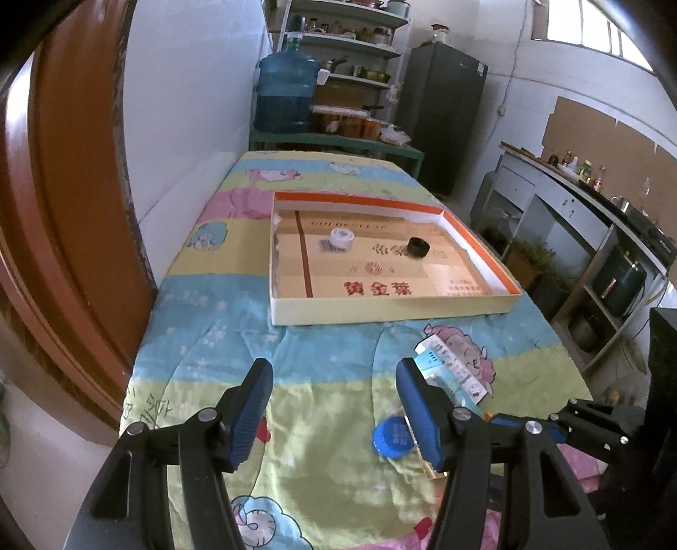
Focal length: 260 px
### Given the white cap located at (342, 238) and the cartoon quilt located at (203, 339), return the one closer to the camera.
cartoon quilt

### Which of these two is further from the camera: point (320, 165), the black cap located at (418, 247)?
point (320, 165)

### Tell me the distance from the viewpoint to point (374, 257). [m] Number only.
0.313

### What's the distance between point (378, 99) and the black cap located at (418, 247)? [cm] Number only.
228.8

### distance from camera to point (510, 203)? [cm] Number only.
129.7

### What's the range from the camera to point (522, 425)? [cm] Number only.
6.3

